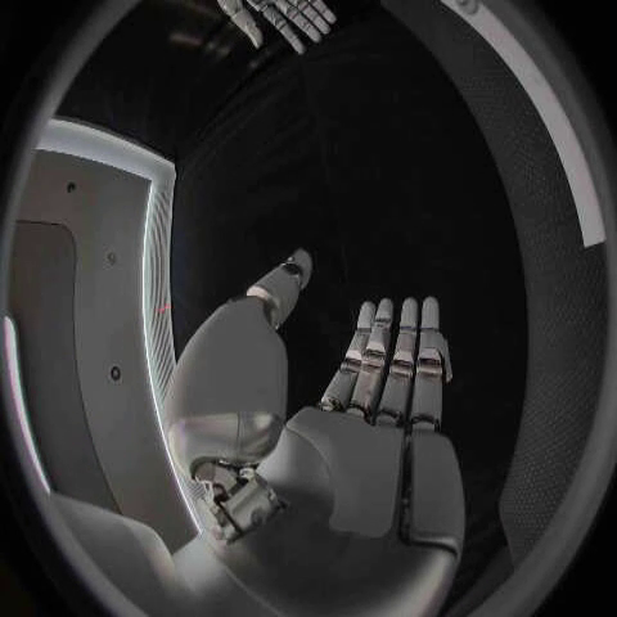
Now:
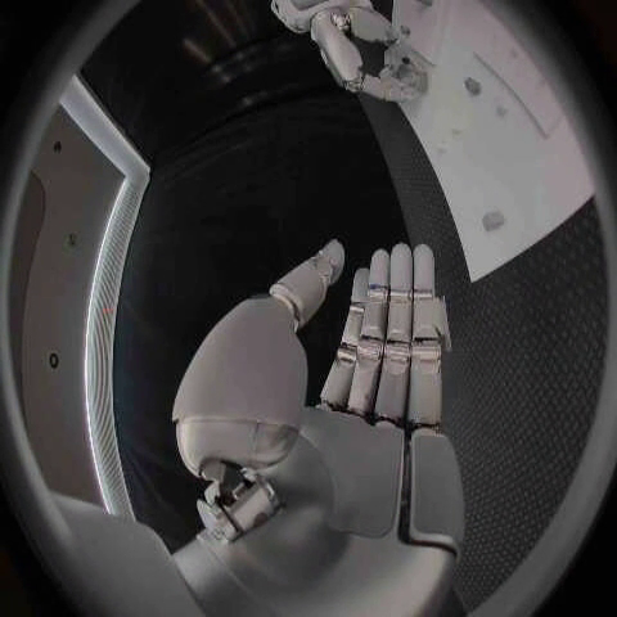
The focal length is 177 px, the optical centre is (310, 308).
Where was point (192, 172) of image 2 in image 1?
[217, 151]
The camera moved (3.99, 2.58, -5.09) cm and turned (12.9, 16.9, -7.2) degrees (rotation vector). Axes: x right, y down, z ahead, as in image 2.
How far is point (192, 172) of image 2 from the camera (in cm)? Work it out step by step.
Match in image 1: (217, 151)
Lens distortion: too large to triangulate
Estimated depth ≈ 98.3 cm
